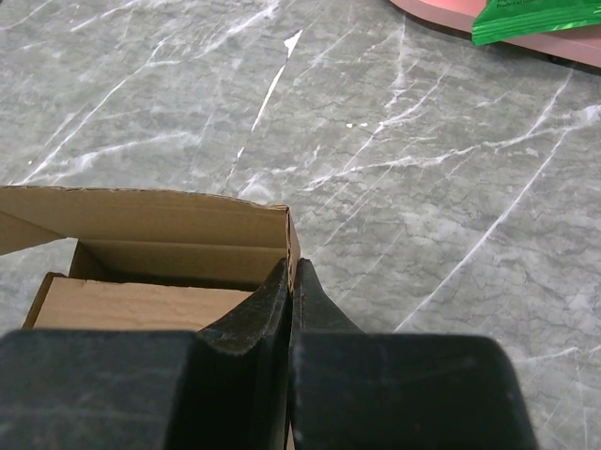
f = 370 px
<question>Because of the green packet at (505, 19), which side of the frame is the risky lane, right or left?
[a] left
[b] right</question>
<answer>[b] right</answer>
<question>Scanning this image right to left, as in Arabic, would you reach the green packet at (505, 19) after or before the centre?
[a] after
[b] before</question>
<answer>[b] before</answer>
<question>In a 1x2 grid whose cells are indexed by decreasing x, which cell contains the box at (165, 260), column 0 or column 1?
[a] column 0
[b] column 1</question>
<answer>[b] column 1</answer>
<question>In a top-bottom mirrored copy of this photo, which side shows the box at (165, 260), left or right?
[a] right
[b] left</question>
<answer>[b] left</answer>
